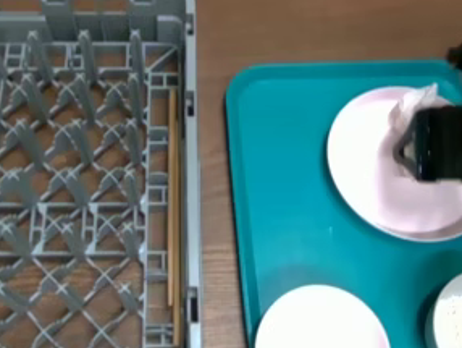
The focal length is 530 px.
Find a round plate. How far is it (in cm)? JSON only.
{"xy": [425, 212], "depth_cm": 55.6}
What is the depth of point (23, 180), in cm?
52.6
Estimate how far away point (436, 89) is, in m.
0.617
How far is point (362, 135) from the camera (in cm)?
58.8
